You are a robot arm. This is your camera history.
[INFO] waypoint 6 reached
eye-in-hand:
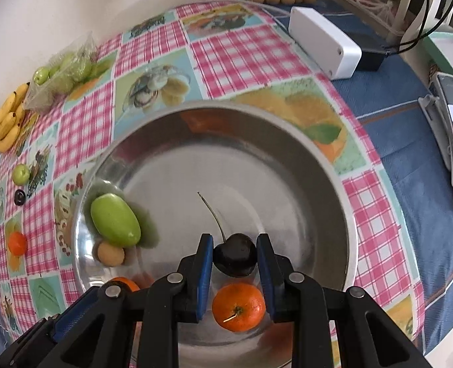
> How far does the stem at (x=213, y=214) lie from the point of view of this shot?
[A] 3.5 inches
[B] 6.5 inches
B
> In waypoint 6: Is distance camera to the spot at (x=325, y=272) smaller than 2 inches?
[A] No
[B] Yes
A
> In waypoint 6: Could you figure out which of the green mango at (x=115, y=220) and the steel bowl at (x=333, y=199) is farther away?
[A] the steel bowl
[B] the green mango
B
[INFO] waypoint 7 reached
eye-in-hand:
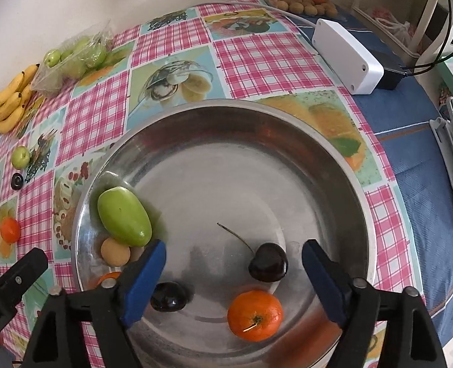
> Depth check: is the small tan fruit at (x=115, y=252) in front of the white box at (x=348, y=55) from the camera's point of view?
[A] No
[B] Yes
B
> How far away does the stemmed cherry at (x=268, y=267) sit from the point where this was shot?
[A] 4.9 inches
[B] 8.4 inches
A
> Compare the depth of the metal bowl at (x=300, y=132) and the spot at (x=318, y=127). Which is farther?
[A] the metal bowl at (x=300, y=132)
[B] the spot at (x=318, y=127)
B
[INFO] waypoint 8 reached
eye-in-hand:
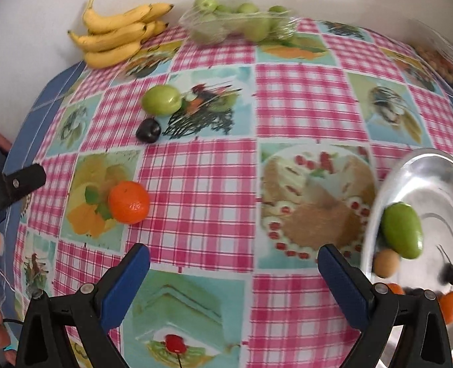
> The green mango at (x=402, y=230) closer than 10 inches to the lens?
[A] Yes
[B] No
A
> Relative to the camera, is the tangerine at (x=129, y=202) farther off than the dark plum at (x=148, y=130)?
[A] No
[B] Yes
A
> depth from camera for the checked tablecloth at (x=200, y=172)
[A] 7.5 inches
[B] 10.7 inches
A
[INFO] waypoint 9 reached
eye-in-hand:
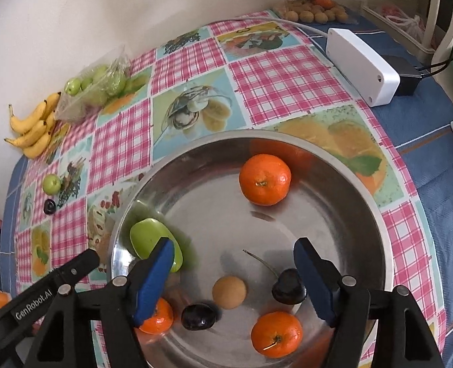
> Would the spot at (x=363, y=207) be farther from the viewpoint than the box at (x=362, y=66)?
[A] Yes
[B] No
B
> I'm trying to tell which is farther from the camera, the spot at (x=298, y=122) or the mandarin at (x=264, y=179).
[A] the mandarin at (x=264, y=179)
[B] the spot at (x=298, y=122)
B
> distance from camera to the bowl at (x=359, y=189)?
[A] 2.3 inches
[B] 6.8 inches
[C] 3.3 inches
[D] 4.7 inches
D
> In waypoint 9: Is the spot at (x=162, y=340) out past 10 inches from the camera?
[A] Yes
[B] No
B
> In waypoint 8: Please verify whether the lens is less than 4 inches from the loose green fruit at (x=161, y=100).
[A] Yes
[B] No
B
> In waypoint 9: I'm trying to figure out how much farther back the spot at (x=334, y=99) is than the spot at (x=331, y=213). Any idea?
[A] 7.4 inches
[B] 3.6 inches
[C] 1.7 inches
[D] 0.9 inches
C
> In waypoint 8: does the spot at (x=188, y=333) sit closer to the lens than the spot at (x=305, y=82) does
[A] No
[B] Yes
B
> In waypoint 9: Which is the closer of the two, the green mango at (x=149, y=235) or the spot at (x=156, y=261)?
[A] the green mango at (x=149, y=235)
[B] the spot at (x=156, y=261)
B
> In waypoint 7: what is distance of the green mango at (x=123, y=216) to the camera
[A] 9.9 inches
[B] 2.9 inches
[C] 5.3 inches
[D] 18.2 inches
C
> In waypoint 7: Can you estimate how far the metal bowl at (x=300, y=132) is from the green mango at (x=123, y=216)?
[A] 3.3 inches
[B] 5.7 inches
B
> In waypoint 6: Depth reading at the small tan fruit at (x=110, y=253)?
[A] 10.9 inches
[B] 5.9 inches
B
